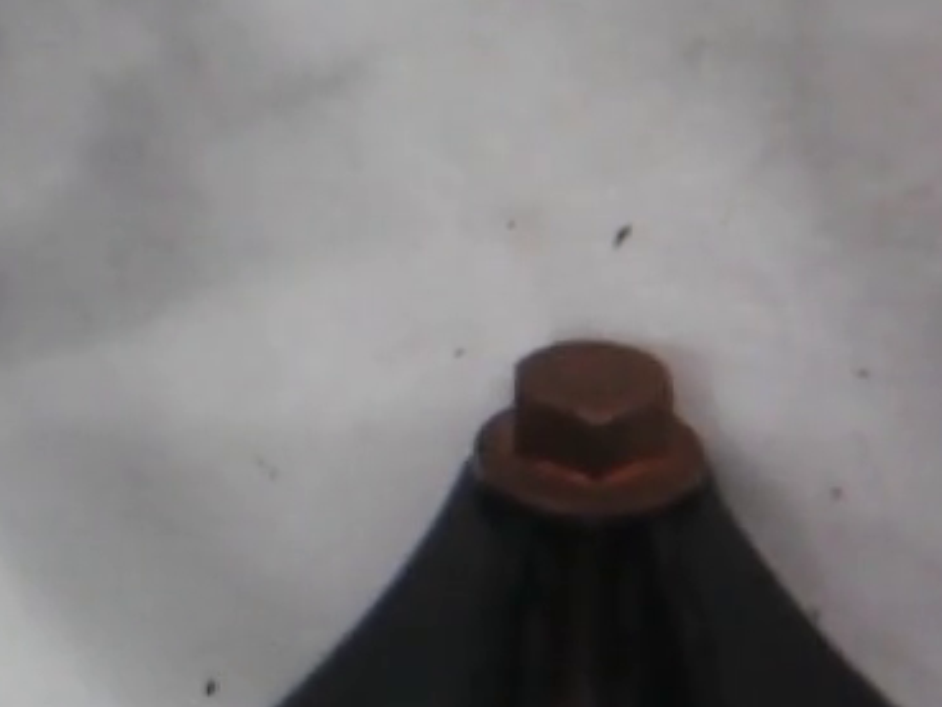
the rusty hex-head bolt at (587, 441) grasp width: 0.7 inches
